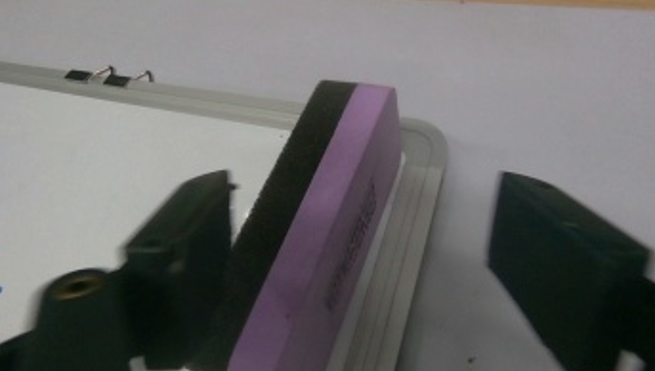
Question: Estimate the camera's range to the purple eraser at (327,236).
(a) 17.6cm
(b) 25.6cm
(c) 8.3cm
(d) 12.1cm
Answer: d

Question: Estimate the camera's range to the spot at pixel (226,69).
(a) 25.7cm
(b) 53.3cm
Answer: a

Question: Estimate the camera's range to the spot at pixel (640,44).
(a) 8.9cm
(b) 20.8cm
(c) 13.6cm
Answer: b

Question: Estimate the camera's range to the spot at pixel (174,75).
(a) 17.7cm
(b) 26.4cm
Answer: b

